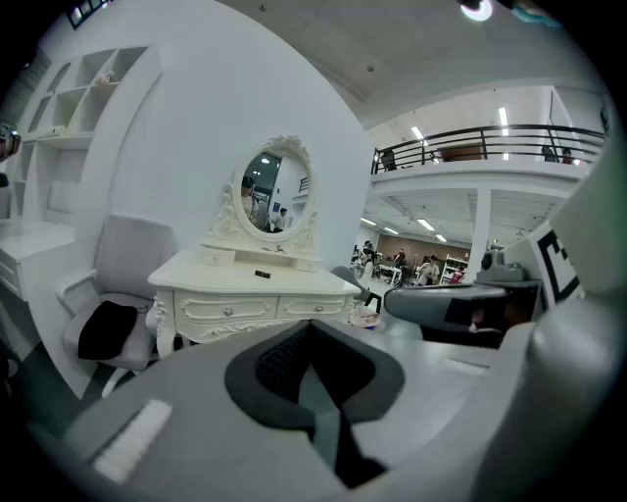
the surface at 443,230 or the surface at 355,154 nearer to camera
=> the surface at 355,154
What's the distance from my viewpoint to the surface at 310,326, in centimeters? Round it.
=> 10 cm
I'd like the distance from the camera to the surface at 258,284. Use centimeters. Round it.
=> 57 cm
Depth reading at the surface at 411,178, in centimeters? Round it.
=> 280 cm
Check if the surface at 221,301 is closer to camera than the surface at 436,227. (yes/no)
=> yes
